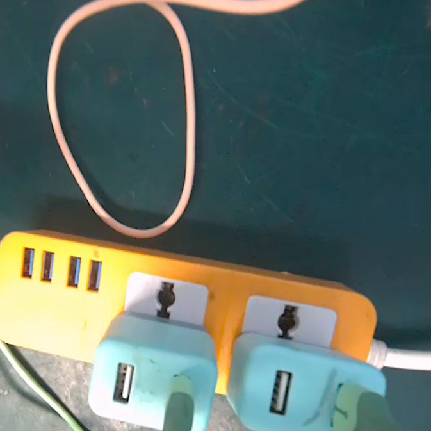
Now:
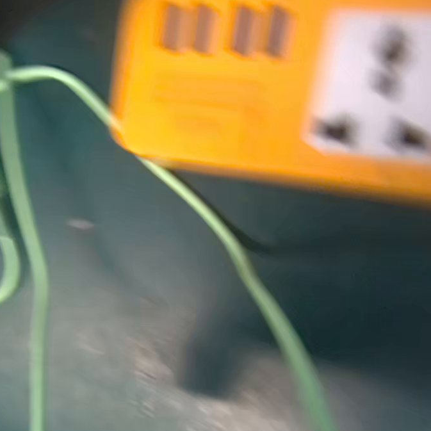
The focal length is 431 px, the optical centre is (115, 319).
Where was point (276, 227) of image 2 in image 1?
hidden
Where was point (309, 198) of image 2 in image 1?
hidden
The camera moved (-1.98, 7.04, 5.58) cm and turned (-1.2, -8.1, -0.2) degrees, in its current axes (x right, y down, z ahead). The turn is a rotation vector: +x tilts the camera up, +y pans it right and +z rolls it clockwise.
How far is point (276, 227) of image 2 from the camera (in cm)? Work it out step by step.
Match in image 1: hidden, so can't triangulate
Depth ≈ 16.7 cm
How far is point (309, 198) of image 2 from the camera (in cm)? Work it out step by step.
Match in image 1: hidden, so can't triangulate
Depth ≈ 16.1 cm
